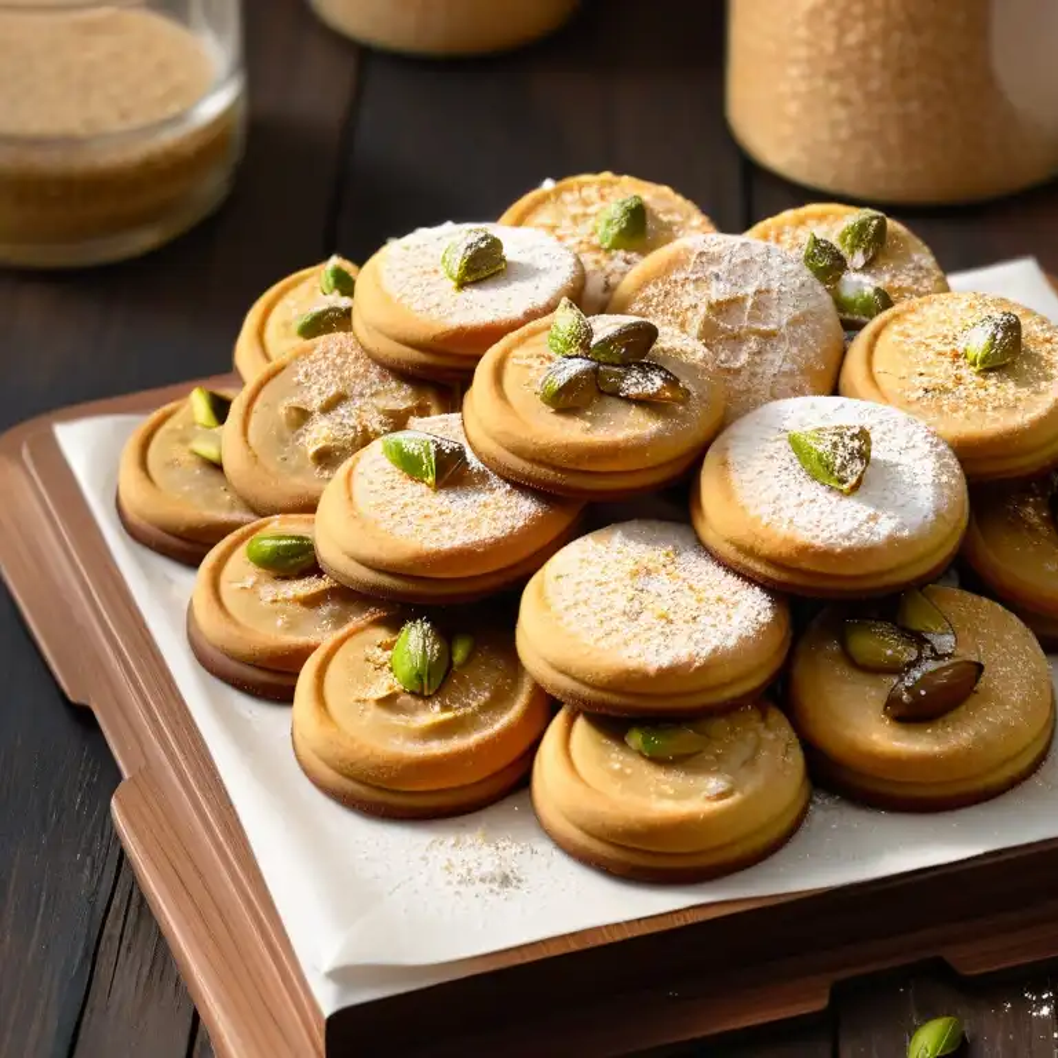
the camera and the round cookie @ <824, 518> more than 30 cm apart? -> Yes.
What distance separates the stack of cookie @ <652, 521> from the camera? No need to be exact. -> 64 cm.
Depth reading at the golden brown cookie @ <670, 791>? No need to be exact. -> 60 cm.
What depth does the camera see the white parchment paper at? No need to be exact. -> 60 cm.
The pistachio nut @ <933, 688> from the white parchment paper @ <539, 893>, distance? No need to be exact. -> 9 cm.
Along the viewing direction, how far away is the point at <110, 230>? No need to be exact. -> 83 cm.
Measure the stack of cookie @ <652, 521> to the round cookie @ <824, 518>, straight line. No need to be exact. -> 4 cm.
Quick one: depth of the pistachio nut @ <933, 688>? No need to be exact. -> 61 cm.
